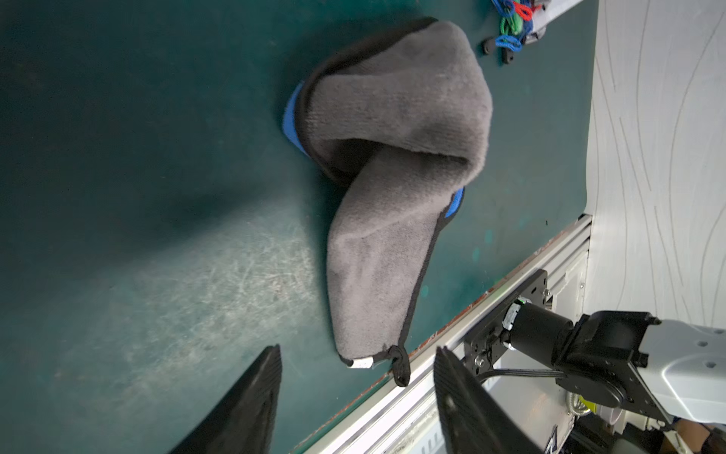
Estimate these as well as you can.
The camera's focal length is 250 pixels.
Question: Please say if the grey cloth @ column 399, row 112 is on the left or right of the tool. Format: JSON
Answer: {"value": "right"}

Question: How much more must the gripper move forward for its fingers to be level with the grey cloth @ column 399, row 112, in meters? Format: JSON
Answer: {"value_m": 0.074}

